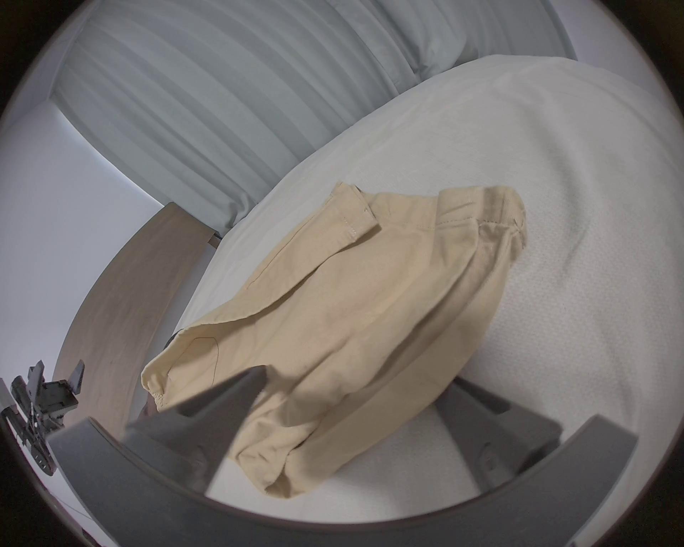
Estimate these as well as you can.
Question: Does the spot at (255, 222) appear closer to the camera than the spot at (281, 177) in this picture?
Answer: Yes.

Question: Now find how far the spot at (281, 177) is from the spot at (255, 222). Tell me briefly.
Answer: Straight-line distance, the spot at (255, 222) to the spot at (281, 177): 47.5 centimetres.

Question: So how far away from us is the spot at (176, 221) in this picture? Tell me briefly.
Answer: The spot at (176, 221) has a depth from the camera of 89.6 centimetres.

